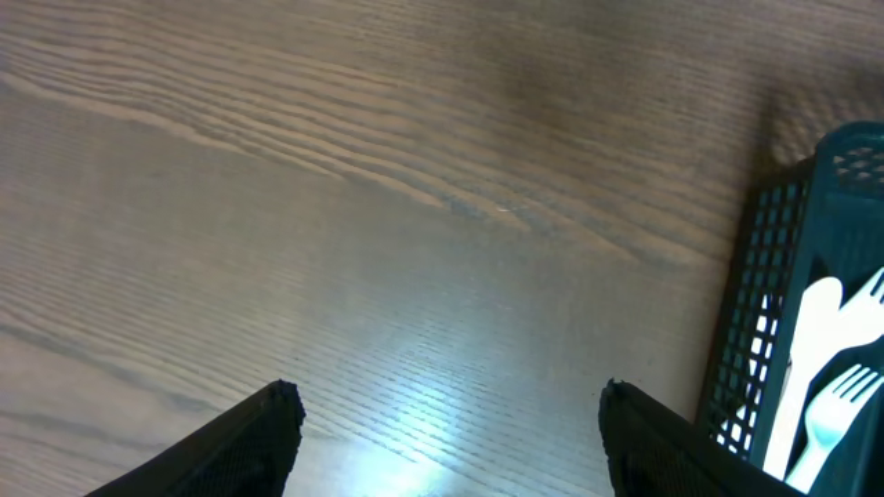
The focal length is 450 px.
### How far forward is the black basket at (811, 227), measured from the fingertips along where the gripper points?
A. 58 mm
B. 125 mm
B.

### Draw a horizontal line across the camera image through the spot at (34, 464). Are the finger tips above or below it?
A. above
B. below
A.

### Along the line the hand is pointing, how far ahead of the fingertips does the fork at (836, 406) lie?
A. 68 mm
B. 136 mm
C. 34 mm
B.

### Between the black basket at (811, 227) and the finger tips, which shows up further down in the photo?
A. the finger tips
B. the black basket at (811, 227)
A.

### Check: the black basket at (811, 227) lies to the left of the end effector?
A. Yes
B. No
B.

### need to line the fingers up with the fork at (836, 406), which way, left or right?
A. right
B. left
A.

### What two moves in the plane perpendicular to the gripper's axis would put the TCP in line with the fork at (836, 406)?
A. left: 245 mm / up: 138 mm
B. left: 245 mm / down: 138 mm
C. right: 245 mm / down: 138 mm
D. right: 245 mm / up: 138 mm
C.

